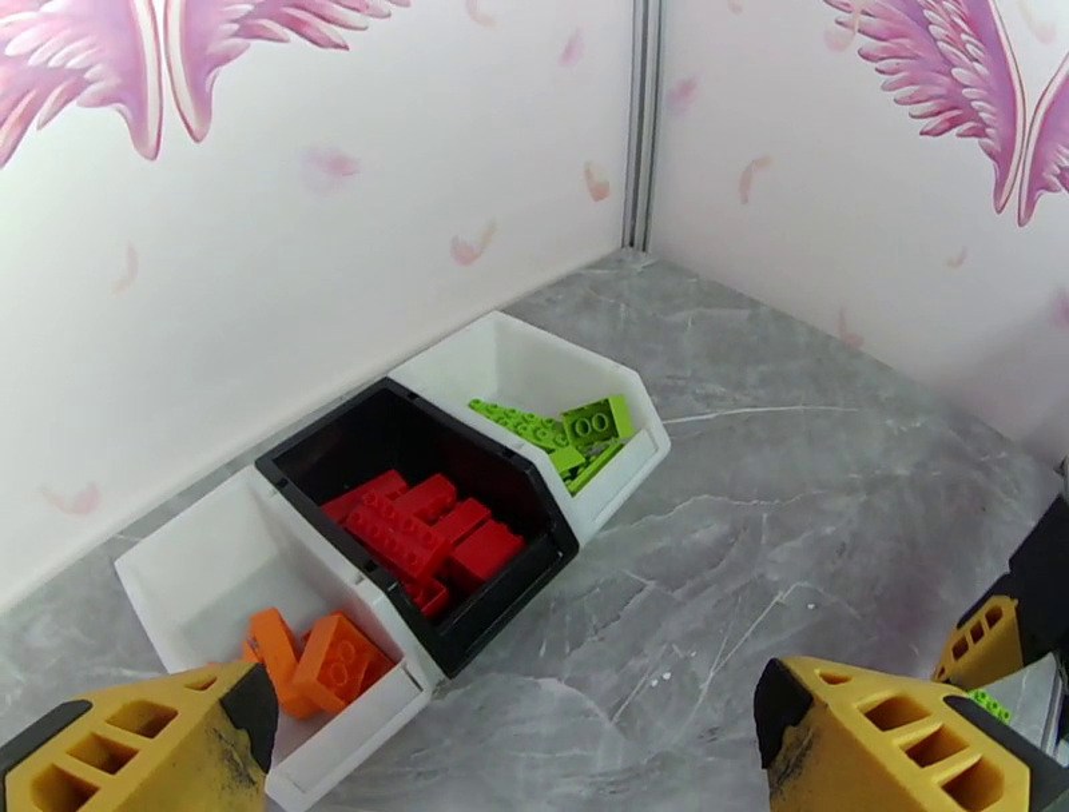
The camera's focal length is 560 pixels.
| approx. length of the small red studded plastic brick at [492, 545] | 0.047 metres. |
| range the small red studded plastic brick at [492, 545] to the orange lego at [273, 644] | 0.151 metres. |
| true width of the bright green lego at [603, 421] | 0.030 metres. |
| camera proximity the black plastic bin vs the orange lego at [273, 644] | The orange lego. |
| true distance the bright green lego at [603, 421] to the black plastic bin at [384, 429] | 0.163 metres. |
